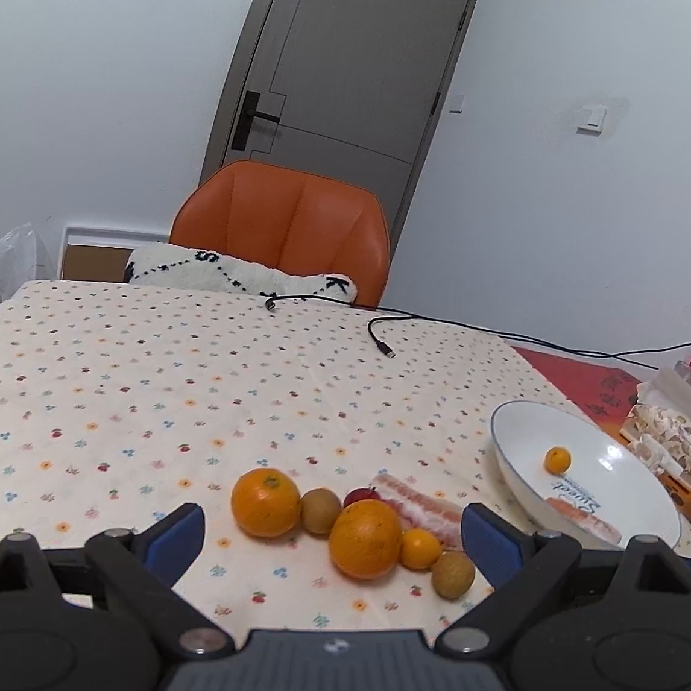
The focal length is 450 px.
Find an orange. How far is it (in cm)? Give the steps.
Location: (264, 499)
Edge pixels: (265, 468), (265, 537)
Size in the image = 537 - 468 = 69 px
True size ≈ 3.7 cm
Depth = focal length * true size / size in the image = 450 * 3.7 / 69 = 24.1 cm
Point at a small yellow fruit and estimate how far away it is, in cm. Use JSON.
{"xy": [421, 548], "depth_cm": 24.3}
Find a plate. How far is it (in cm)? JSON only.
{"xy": [605, 485], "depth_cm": 38.2}
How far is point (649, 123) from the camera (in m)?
0.785
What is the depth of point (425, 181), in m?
1.710
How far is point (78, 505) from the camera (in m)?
0.214
